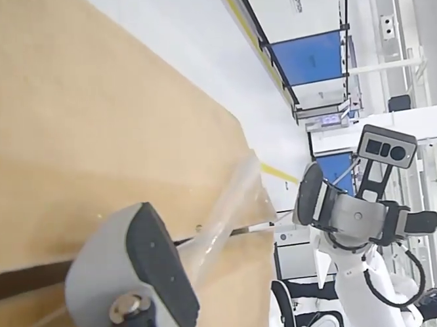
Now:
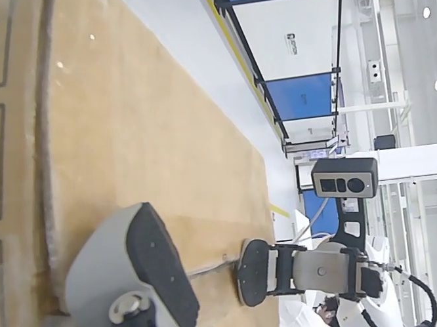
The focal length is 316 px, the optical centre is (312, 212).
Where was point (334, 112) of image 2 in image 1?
[345, 73]
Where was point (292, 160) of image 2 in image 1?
[304, 126]
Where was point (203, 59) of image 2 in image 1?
[203, 24]
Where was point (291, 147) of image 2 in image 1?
[302, 113]
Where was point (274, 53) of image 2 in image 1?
[278, 12]
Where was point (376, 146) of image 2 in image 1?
[390, 108]
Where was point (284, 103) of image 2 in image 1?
[292, 67]
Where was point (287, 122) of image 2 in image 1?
[296, 87]
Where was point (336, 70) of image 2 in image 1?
[345, 27]
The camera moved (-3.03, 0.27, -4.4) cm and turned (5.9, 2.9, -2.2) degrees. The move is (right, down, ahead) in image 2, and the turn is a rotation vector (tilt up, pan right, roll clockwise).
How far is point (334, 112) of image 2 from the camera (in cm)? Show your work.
Same point in image 1: (345, 73)
Lens distortion: small
Corrected for the turn = (345, 73) rotated by (-5.9, -2.9, 2.2) degrees = (332, 112)
Shift in x = 332 - 334 = -2 px, too small to triangulate
Depth ≈ 473.5 cm
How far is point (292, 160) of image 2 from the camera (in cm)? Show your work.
Same point in image 1: (304, 126)
Lens distortion: small
Corrected for the turn = (304, 126) rotated by (-5.9, -2.9, 2.2) degrees = (291, 159)
Shift in x = 291 - 292 = -1 px, too small to triangulate
Depth ≈ 635.7 cm
